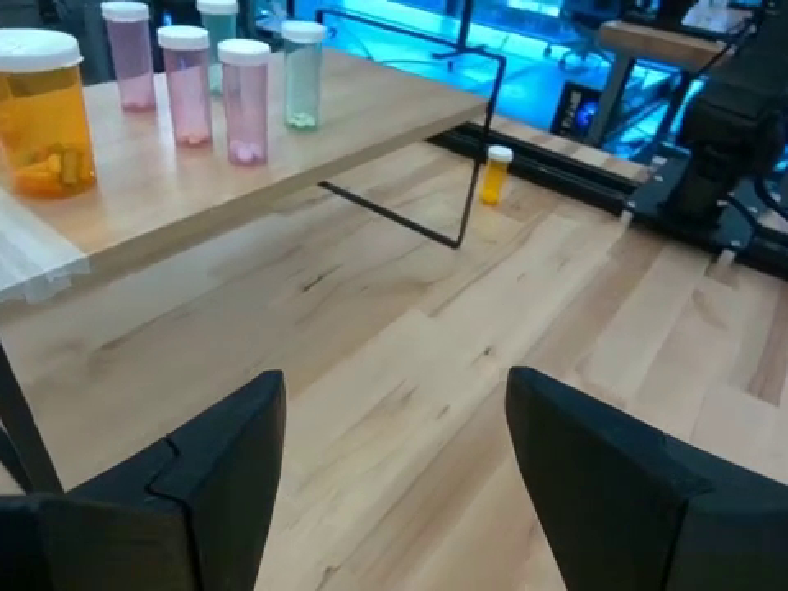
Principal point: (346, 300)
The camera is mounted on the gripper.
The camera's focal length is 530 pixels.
Q: What would the camera-frame (x right, y down, z forward) coordinates of the pink bottle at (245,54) be, in millimetres, if you shifted the origin to the gripper's fingertips?
A: [-61, -142, 155]
